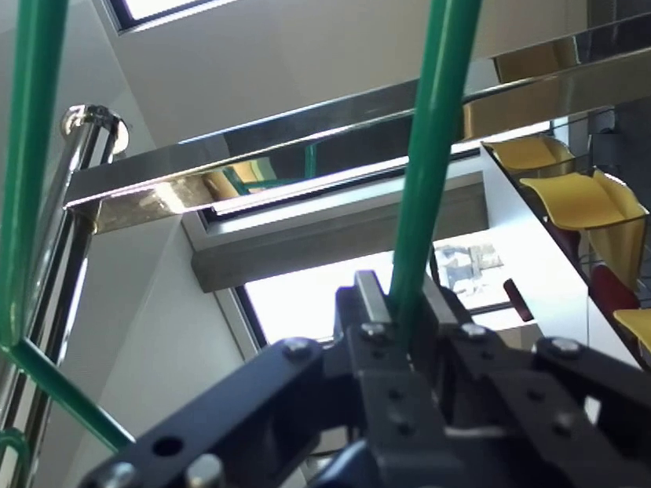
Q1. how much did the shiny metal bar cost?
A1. can't tell from the photo

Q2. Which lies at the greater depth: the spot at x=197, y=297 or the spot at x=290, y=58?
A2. spot at x=197, y=297

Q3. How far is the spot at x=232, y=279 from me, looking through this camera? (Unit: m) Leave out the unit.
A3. 4.09

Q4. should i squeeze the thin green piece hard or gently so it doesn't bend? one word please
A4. gently

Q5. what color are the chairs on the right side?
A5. the chairs on the right are mostly yellow.

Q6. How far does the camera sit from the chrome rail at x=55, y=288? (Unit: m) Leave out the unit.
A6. 0.22

